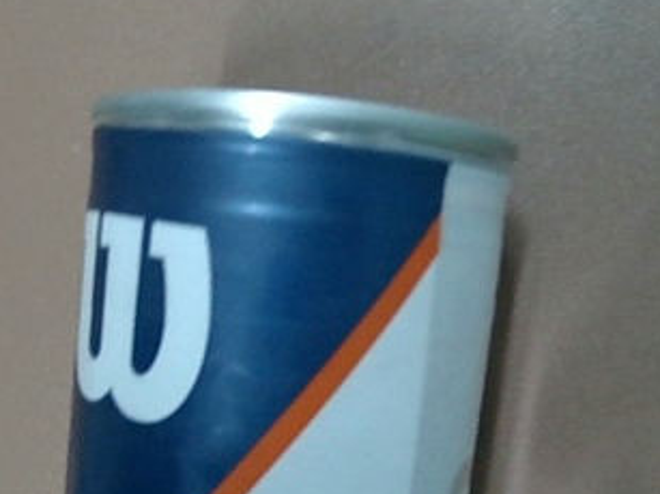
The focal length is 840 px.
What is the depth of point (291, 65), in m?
0.191
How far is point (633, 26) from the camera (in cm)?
16.9
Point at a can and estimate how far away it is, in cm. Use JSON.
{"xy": [295, 250], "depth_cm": 11.7}
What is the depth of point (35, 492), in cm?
21.8
